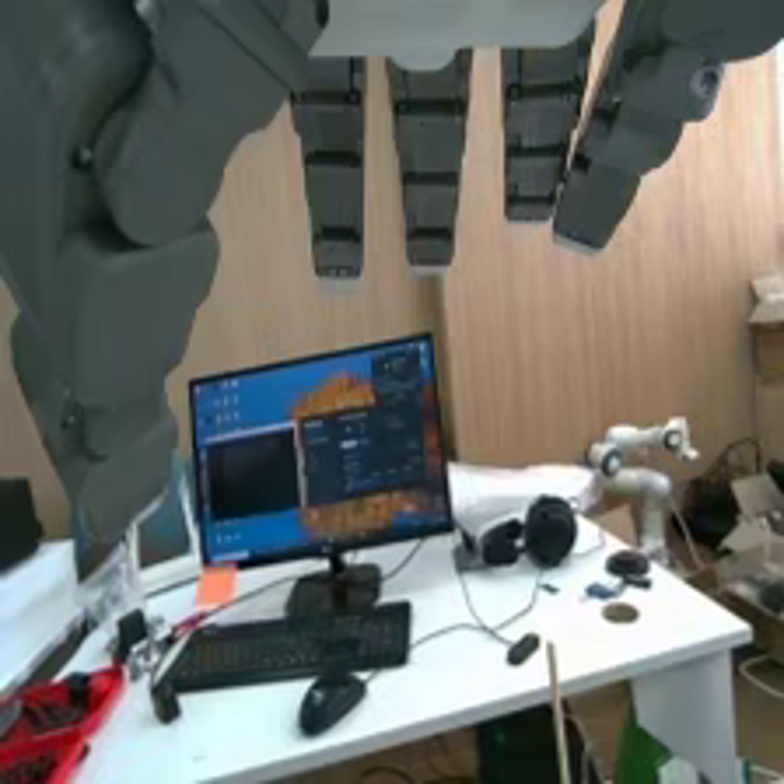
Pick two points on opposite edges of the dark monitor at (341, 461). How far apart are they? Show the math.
Actual size ≈ 54.2 cm
Edge pixels: (197, 480), (443, 449)
Size in the image = √((443 - 197)² + (480 - 449)²) = 248 px
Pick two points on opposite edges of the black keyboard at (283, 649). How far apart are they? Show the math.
Actual size ≈ 43.3 cm
Edge pixels: (175, 664), (407, 633)
Size in the image = √((407 - 175)² + (664 - 633)²) = 234 px
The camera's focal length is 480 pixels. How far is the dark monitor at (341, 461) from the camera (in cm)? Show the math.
Distance = focal length × actual size / size in the image = 480 × 54.2 / 248 = 104.9 cm
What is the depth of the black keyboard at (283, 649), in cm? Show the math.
Distance = focal length × actual size / size in the image = 480 × 43.3 / 234 = 88.8 cm
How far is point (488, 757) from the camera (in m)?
1.015
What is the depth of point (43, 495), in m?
2.544
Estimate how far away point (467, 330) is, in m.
2.576
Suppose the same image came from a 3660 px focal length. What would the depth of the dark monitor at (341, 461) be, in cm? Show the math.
Distance = focal length × actual size / size in the image = 3660 × 54.2 / 248 = 799.9 cm
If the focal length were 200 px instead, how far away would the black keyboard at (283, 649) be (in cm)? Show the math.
Distance = focal length × actual size / size in the image = 200 × 43.3 / 234 = 37.0 cm
